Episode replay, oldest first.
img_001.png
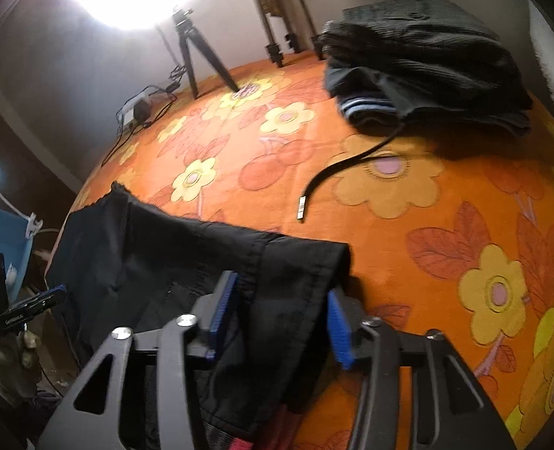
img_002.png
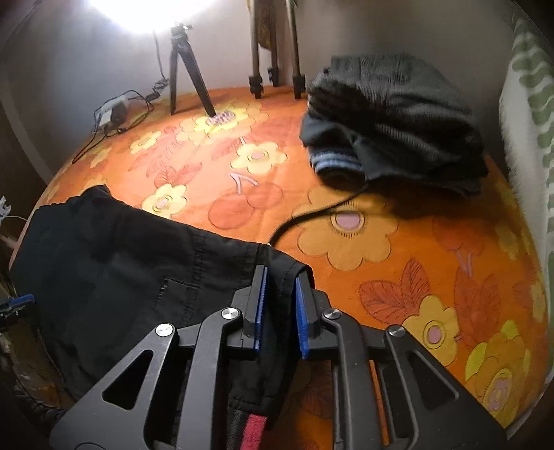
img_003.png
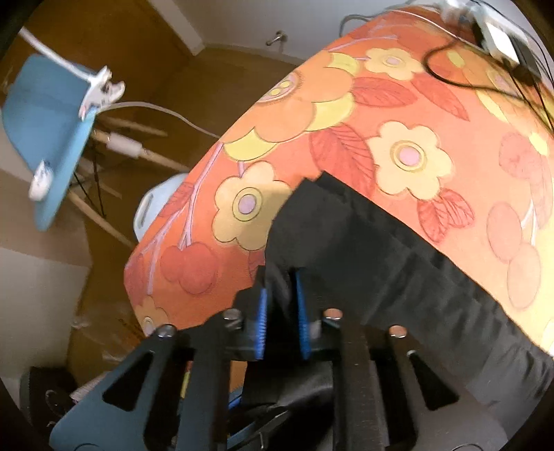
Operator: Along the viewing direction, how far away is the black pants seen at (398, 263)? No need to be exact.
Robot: The depth is 11 cm.
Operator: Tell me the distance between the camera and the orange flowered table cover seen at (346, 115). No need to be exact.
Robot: Estimated at 15 cm.
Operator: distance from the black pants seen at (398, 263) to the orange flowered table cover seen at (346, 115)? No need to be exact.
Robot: Just about 12 cm.
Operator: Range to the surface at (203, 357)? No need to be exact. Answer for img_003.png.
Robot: Depth: 5 cm.
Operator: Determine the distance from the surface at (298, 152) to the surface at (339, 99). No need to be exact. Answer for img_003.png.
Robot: ~6 cm
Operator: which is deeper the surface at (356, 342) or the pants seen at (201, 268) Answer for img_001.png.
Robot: The pants seen at (201, 268), I'd say.
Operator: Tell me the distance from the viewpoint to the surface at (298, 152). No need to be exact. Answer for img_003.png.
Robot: Roughly 16 cm.
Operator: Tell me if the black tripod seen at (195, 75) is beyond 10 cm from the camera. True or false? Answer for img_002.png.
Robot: true
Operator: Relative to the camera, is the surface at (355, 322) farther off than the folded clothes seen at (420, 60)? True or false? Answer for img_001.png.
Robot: false
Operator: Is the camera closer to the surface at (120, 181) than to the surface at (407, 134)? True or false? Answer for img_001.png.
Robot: false
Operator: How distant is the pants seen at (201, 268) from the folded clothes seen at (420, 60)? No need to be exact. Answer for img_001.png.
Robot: The distance is about 25 cm.
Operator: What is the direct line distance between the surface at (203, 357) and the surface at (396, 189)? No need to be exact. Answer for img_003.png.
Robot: They're about 14 cm apart.
